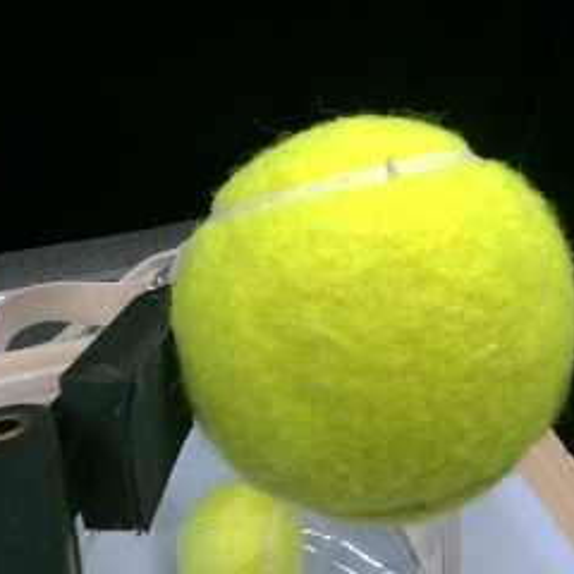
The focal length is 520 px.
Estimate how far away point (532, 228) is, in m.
0.070
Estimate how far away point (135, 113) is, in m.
1.031
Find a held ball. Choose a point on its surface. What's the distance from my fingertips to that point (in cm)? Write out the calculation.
Where the fingertips would meet: pixel (360, 316), depth ≈ 11.2 cm
Held ball: pixel (376, 319), depth ≈ 6.3 cm
Forward = object depth - fingertip depth = 6.3 - 11.2 = -4.9 cm
Right of the fingertips ≈ -0.2 cm
Down from the fingertips ≈ -0.3 cm
Straight-line distance = √(forward² + right² + down²) = √((-4.9)² + (-0.2)² + (-0.3)²) = 4.9 cm
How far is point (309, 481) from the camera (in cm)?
7.1
